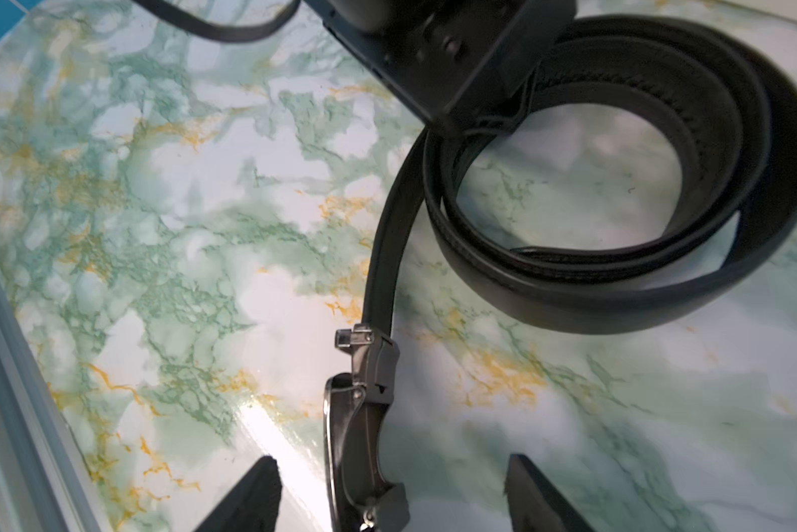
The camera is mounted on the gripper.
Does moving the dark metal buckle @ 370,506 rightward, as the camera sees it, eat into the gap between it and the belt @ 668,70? Yes.
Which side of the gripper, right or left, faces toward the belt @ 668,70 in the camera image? Right.
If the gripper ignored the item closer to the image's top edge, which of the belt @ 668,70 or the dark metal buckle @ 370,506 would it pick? The dark metal buckle.
